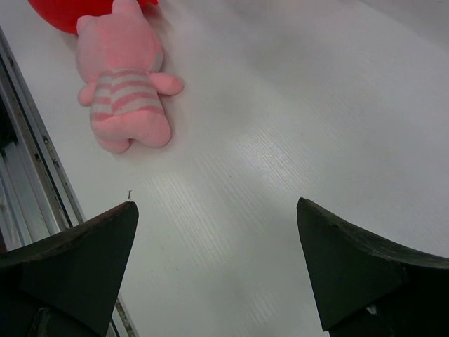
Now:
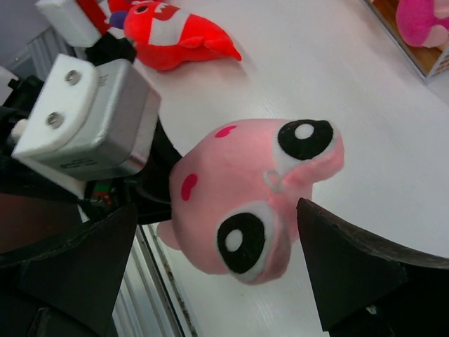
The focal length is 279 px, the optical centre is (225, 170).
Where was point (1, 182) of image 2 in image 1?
moved
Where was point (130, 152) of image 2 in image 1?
moved
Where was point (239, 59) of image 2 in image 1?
[154, 2]
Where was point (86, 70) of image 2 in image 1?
out of view
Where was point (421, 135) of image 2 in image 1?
[362, 51]
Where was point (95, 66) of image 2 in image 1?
moved
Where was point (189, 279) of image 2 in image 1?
hidden
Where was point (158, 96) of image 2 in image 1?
moved
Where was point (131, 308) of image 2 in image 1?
hidden
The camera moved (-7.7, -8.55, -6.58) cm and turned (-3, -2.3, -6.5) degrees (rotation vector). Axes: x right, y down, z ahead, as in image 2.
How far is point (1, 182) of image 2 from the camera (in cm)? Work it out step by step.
In image 1: it moved, so can't triangulate
Depth by eye ≈ 16.8 cm
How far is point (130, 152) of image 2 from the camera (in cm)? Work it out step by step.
In image 1: it moved, so can't triangulate
Depth by eye ≈ 10.8 cm
